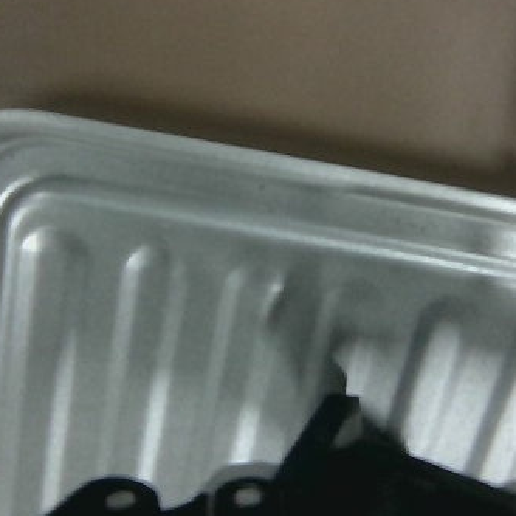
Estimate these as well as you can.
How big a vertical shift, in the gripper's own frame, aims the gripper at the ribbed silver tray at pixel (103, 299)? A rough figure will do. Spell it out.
Up thirty-four millimetres.
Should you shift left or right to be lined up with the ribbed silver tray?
Left.
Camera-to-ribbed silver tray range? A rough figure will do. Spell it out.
One hundred forty-four millimetres.
